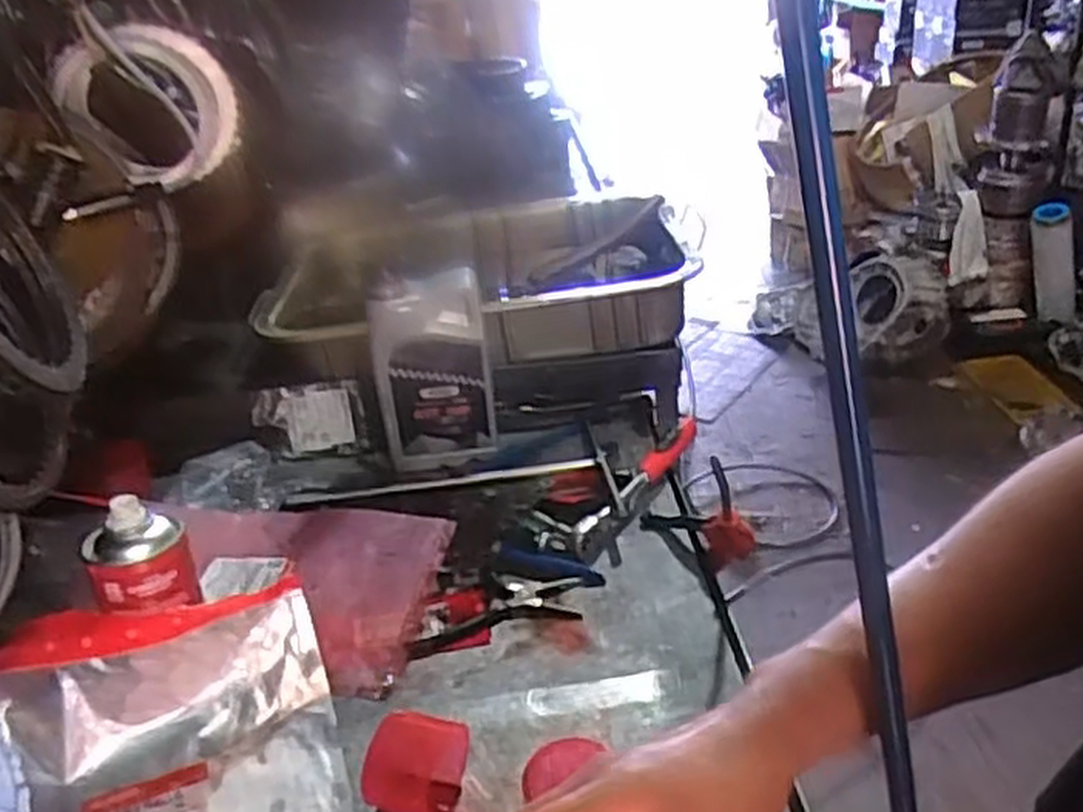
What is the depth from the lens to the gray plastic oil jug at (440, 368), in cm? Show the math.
Opposite edges: (416, 277), (445, 467)
Physical size across the line of sight ~ 19.5 cm
Apparent size = sqrt((445 - 416)**2 + (467 - 277)**2) = 192 px
Focal length ~ 940 px
Distance = focal length * physical size / apparent size = 940 * 19.5 / 192 = 95.5 cm
